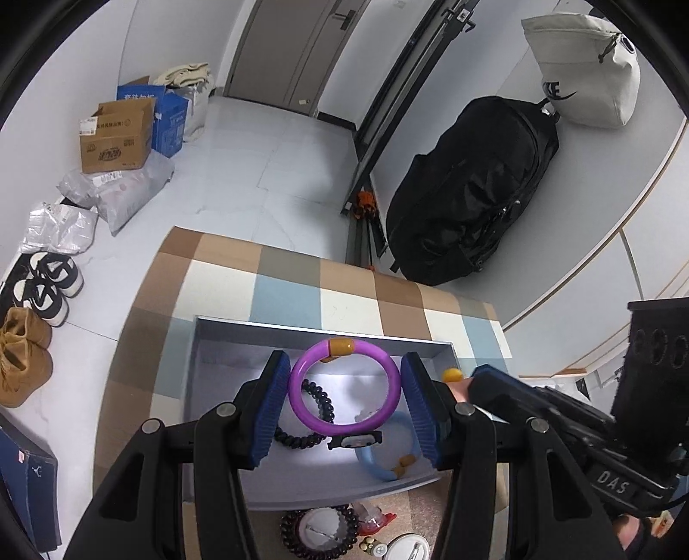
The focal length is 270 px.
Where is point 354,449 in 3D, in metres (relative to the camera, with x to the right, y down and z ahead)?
(0.008, 0.114, 0.171)

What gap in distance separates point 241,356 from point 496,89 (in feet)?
2.887

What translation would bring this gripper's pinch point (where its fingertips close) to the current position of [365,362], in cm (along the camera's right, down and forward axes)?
(1.7, 1.7, 6.5)

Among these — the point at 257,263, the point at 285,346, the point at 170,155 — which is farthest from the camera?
the point at 170,155

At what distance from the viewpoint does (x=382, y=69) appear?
1.579 meters

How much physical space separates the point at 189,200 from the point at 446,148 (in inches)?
33.84

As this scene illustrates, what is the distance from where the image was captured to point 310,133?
65.08 inches

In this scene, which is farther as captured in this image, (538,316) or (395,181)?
(395,181)

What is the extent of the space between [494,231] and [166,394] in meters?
0.513

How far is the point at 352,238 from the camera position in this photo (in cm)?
101.6

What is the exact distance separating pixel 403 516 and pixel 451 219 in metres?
0.453

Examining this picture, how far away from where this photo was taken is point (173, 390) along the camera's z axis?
144mm

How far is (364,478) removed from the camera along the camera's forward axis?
15.8cm

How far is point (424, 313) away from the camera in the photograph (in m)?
0.298

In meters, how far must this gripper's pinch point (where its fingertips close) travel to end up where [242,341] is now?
0.064

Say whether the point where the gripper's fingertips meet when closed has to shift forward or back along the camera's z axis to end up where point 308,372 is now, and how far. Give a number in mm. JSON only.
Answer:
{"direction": "forward", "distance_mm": 64}

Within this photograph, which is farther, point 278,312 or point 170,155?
point 170,155

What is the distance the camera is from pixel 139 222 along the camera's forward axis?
0.668m

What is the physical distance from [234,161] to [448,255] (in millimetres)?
1087

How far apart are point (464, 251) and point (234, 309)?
1.358ft

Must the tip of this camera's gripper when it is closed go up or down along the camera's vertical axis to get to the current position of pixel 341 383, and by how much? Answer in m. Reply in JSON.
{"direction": "down", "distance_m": 0.036}

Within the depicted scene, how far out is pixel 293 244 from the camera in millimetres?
899

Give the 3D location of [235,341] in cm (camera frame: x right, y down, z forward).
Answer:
(-6.4, 2.8, 14.7)

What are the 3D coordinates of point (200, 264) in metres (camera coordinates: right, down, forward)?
(-0.128, -0.026, 0.213)

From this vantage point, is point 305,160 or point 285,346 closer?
point 285,346

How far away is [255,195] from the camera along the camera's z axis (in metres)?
0.982

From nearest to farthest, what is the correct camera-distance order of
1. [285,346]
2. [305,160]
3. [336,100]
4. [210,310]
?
[285,346], [210,310], [305,160], [336,100]
